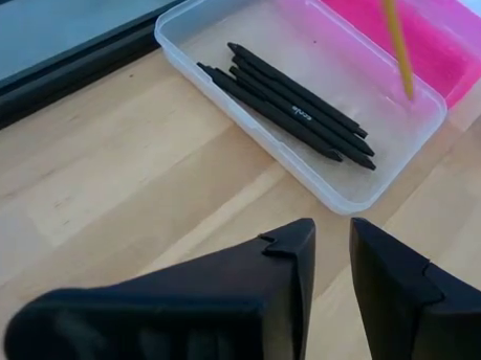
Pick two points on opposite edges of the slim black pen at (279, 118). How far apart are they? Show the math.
Actual size: about 14.4 cm
Opposite edges: (198, 64), (342, 161)
Apparent size = sqrt((342 - 198)^2 + (161 - 64)^2) = 174 px
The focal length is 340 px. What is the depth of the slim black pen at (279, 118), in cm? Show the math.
Distance = focal length * actual size / apparent size = 340 * 14.4 / 174 = 28.1 cm
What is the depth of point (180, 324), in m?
0.035
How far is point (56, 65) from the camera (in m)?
0.255
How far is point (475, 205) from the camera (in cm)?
28.7
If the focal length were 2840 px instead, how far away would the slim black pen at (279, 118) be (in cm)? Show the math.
Distance = focal length * actual size / apparent size = 2840 * 14.4 / 174 = 235.0 cm
